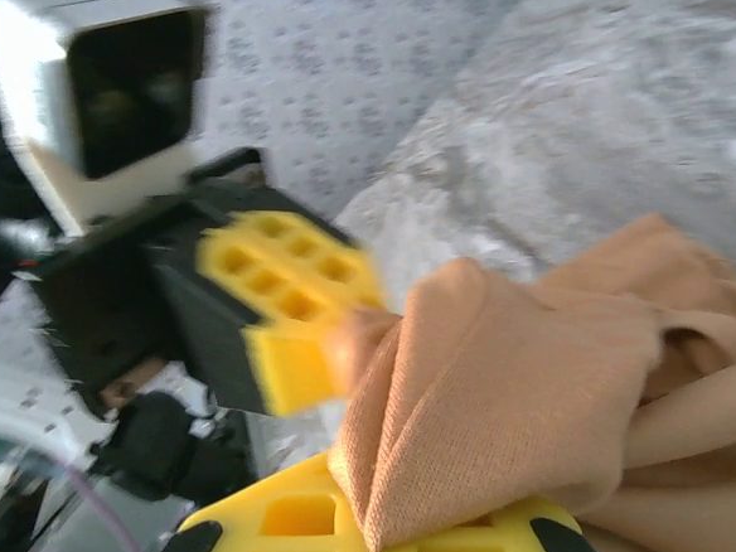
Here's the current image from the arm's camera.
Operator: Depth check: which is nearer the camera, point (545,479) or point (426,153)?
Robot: point (545,479)
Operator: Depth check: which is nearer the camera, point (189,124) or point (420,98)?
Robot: point (189,124)
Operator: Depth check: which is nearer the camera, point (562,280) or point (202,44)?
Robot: point (202,44)
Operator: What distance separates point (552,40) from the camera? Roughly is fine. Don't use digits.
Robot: twenty-two inches
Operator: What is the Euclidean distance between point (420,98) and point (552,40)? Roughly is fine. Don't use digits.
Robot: nine inches
